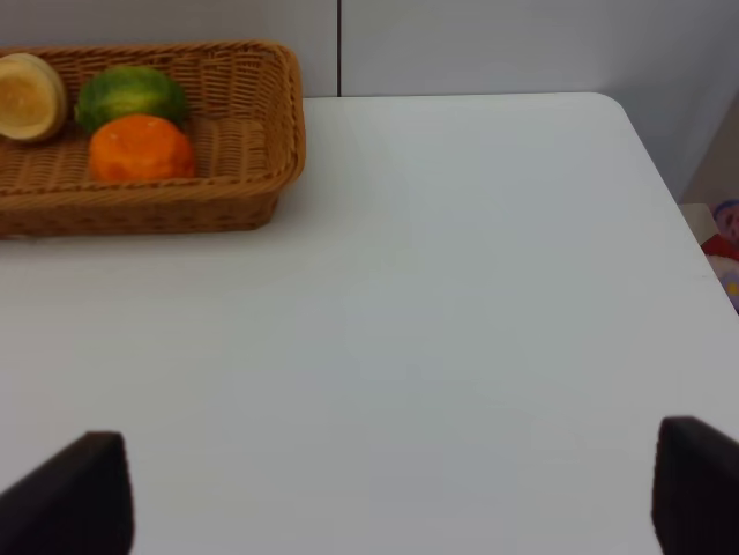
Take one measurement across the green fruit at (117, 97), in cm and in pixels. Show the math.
Physical size ≈ 8.3 cm
Edges: (76, 101), (184, 92)
Size in pixels = √((184 - 76)² + (101 - 92)²) = 108 px
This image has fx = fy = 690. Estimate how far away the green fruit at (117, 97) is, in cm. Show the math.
Depth = focal length × physical size / size in pixels = 690 × 8.3 / 108 = 53.0 cm
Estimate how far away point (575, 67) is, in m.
0.676
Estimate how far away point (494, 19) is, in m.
0.634
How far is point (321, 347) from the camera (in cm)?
46.6
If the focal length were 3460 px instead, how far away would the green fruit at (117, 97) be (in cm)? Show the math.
Depth = focal length × physical size / size in pixels = 3460 × 8.3 / 108 = 265.9 cm
